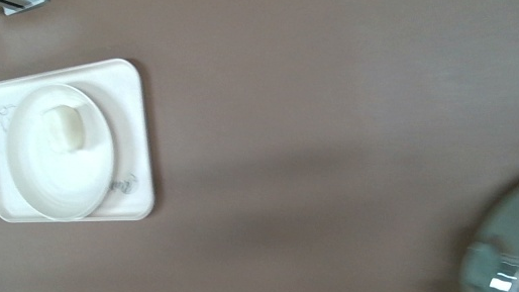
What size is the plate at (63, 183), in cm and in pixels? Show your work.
Actual size ≈ 20.3 cm
Edge pixels: (60, 84), (60, 220)
Apparent size = 220 − 84 = 136 px
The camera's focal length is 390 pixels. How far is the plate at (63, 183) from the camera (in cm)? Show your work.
Distance from the camera = focal length × actual size ÷ apparent size = 390 × 20.3 ÷ 136 = 58.2 cm
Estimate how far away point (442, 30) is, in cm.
39.3
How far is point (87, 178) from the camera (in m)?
0.568
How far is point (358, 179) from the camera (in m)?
0.440
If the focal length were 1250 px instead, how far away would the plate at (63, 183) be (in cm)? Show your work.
Distance from the camera = focal length × actual size ÷ apparent size = 1250 × 20.3 ÷ 136 = 186.6 cm
